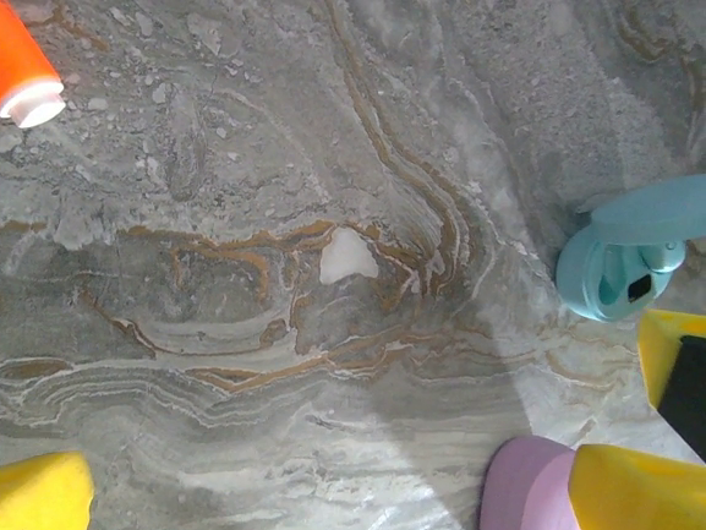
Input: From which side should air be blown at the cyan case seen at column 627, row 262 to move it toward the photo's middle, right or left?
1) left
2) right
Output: 2
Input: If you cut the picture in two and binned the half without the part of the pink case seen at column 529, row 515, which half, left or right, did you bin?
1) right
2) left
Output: 2
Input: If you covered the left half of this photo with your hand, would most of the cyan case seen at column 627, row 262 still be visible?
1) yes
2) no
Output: 1
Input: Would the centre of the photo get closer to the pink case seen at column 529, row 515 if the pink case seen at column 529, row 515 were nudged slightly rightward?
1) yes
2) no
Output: 2
